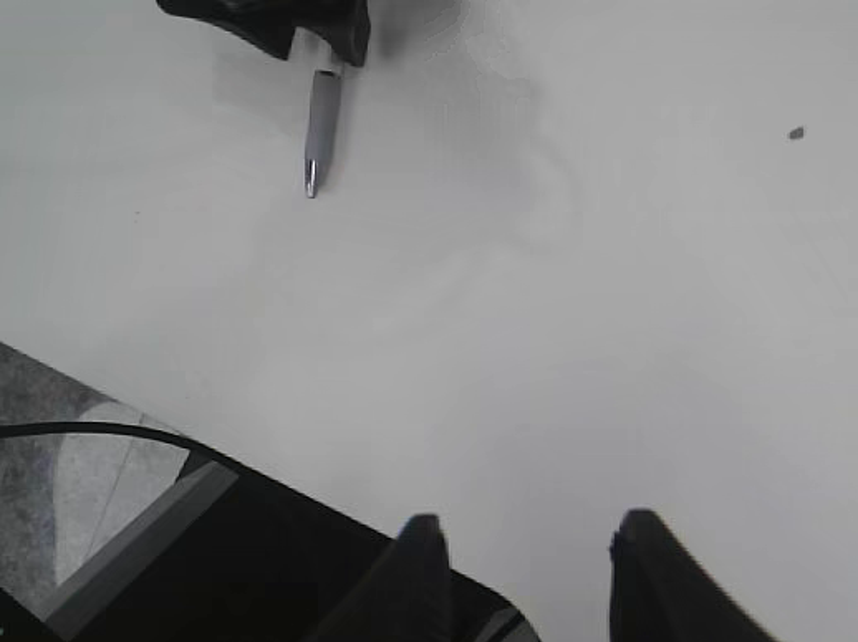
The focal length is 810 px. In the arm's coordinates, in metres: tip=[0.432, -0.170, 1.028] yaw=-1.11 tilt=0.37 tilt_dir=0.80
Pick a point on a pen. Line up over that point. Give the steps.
Pen: pixel (318, 134)
Where the gripper would land: (585, 382)
Offset right in the image ≈ -0.119 m
Offset up in the image ≈ 0.111 m
Image right, in the arm's axes = (cos(yaw), sin(yaw)) = (cos(-1.11), sin(-1.11)) = (0.445, -0.896)
Image up, in the arm's axes = (-sin(yaw), cos(yaw)) = (0.896, 0.445)
Move = offset right × image right + offset up × image up = -0.119 × (0.445, -0.896) + 0.111 × (0.896, 0.445) = (0.047, 0.156) m
Goal = tip + move = (0.432, -0.170) + (0.047, 0.156) = (0.479, -0.014) m
Distance to move = √(0.047² + 0.156²) = 0.163 m
Lined up already (within 0.02 m)? 0.163 ≥ 0.02, so no
